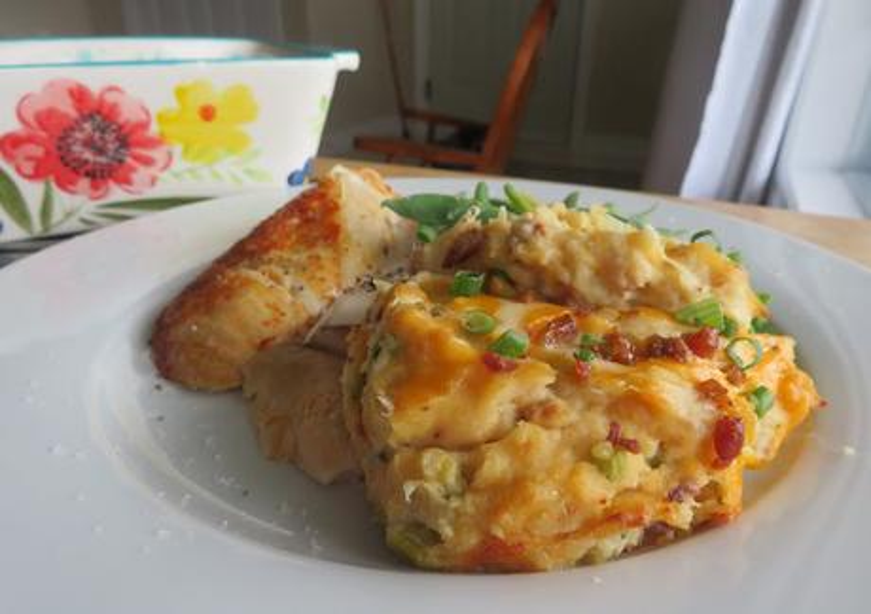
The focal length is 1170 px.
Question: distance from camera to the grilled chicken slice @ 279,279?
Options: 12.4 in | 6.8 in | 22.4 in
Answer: 12.4 in

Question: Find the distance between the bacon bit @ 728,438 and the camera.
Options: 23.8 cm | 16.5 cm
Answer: 23.8 cm

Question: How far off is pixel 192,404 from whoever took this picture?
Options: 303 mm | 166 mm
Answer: 303 mm

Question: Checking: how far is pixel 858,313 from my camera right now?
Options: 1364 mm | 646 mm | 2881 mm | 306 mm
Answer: 306 mm

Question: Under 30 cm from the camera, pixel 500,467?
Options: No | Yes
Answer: Yes

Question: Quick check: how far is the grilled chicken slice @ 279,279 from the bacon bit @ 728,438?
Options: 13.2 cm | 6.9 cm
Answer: 13.2 cm

